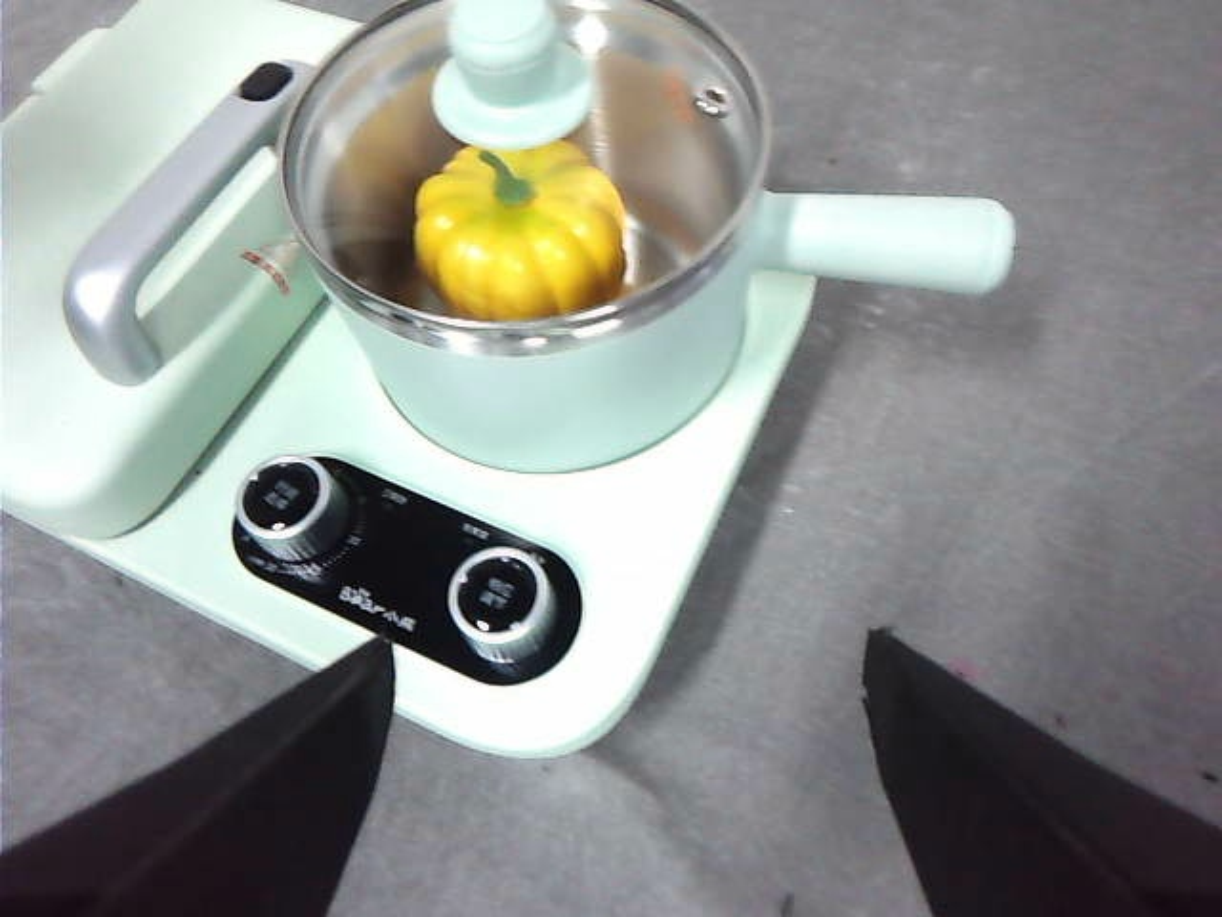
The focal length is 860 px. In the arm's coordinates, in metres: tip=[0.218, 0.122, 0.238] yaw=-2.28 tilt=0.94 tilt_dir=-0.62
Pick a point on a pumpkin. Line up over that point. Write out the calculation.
Pumpkin: at (522, 230)
Where the gripper would land: (692, 867)
Gap right in the image ≈ -0.051 m
Gap up in the image ≈ 0.196 m
Image right, in the arm's axes = (cos(yaw), sin(yaw)) = (cos(-2.28), sin(-2.28)) = (-0.651, -0.759)
Image up, in the arm's axes = (-sin(yaw), cos(yaw)) = (0.759, -0.651)
Move = gap right × image right + gap up × image up = -0.051 × (-0.651, -0.759) + 0.196 × (0.759, -0.651) = (0.182, -0.089) m
New position = tip + move = (0.218, 0.122) + (0.182, -0.089) = (0.400, 0.033) m
Length of the move = √(0.182² + (-0.089)²) = 0.203 m
Already lined up (within 0.02 m)? 0.203 ≥ 0.02, so no
